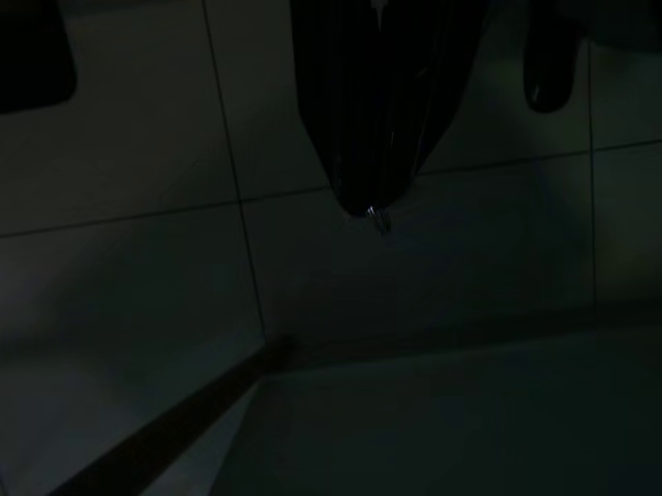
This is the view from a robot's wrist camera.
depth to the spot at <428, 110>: 0.076 metres.
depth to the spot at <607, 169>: 0.669 metres.
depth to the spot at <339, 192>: 0.093 metres.
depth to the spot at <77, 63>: 0.667 metres.
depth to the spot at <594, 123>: 0.652 metres.
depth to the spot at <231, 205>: 0.706 metres.
